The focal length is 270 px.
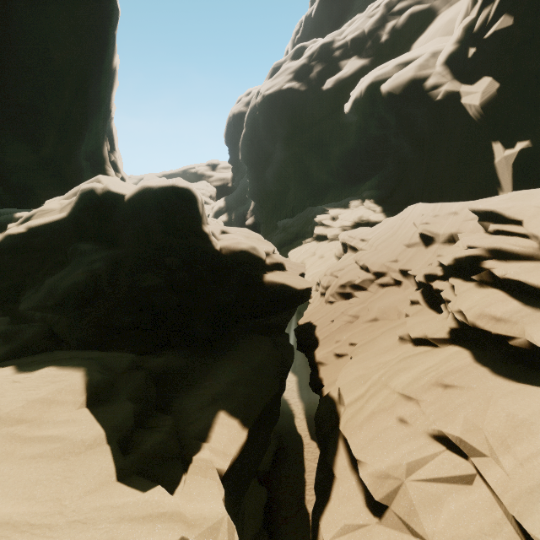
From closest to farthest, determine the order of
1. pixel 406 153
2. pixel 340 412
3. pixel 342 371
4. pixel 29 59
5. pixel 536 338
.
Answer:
pixel 536 338
pixel 340 412
pixel 342 371
pixel 29 59
pixel 406 153

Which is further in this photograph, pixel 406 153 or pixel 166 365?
pixel 406 153

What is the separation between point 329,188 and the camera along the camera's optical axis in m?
38.3

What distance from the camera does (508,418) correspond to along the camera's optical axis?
484 cm

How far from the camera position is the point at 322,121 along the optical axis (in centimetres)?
3959

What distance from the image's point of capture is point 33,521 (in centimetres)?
336

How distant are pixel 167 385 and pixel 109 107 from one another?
27.2 m

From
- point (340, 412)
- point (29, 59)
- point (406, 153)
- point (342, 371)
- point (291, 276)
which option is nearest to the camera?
point (340, 412)

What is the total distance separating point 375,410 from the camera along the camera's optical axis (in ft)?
21.2

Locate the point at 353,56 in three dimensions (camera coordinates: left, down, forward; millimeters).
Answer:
(-11870, -30428, 38562)

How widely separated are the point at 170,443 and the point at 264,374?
3609mm

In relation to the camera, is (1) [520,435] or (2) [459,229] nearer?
(1) [520,435]

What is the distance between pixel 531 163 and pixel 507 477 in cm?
1853

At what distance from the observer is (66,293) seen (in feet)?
23.9

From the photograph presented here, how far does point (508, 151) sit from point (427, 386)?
17.6m

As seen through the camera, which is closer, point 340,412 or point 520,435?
point 520,435

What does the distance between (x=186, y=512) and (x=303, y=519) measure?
1472 centimetres

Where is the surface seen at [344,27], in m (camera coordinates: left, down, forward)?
(-12.18, -39.56, 44.03)

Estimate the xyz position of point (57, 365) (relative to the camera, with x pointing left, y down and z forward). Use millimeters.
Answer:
(4694, 2118, 5973)

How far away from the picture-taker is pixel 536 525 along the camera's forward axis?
3559mm

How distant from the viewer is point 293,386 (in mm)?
23922

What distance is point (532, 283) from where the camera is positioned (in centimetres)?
605

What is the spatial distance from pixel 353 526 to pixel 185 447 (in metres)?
3.60
